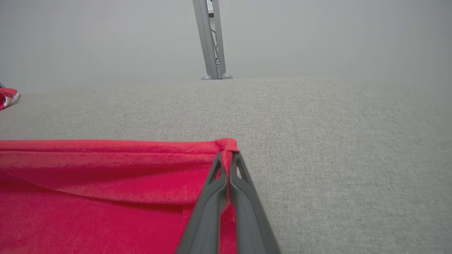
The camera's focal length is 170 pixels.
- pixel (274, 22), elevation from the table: 24 millimeters
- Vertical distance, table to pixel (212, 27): 16 millimeters
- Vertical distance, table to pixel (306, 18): 31 millimeters
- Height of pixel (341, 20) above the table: 27 millimeters
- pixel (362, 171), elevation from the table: 0 millimeters
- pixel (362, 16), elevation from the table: 36 millimeters
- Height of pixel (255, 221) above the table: 77 millimeters
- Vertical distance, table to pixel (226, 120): 0 millimeters
